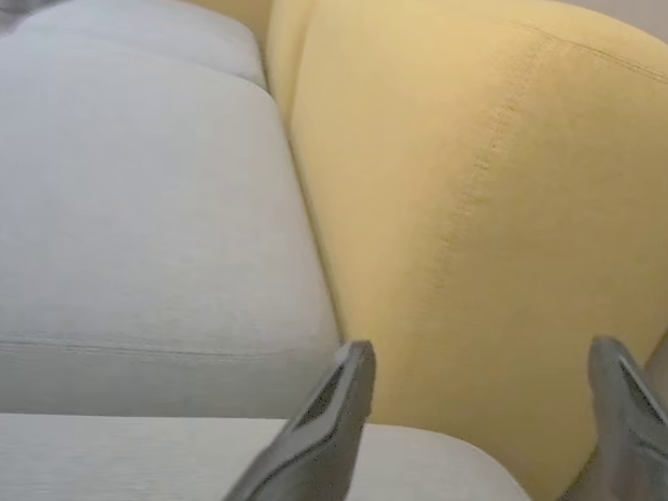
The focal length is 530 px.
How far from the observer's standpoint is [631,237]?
42.6 centimetres

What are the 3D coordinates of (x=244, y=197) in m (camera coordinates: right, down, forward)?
(-0.107, -0.064, 0.732)

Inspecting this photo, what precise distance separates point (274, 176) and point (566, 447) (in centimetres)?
55.9

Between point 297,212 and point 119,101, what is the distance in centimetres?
35.8

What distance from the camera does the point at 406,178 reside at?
0.507 m

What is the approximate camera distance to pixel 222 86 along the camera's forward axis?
124.3 cm

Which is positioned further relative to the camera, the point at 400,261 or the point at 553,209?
the point at 400,261

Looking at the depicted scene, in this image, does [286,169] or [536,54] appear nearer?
[536,54]

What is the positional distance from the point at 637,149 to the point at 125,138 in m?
0.642

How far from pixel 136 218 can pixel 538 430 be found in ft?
1.538

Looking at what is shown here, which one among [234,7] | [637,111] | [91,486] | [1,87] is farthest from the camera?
[234,7]

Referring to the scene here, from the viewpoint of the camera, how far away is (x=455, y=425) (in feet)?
1.651

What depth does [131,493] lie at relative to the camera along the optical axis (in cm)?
29.4

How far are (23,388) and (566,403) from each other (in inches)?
18.70

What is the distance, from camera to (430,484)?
33.8 cm

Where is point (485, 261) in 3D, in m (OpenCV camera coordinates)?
(0.125, 0.008, 0.436)

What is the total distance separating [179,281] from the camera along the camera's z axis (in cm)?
53.1

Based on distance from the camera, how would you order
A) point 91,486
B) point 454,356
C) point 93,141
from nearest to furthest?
point 91,486 < point 454,356 < point 93,141

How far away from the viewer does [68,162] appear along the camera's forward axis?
68.3 cm

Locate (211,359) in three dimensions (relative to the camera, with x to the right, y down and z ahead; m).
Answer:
(-0.100, 0.093, 0.481)

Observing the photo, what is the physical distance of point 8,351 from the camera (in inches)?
17.62

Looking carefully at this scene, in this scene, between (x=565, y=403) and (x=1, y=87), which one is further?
(x=1, y=87)

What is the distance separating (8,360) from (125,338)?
0.250 feet
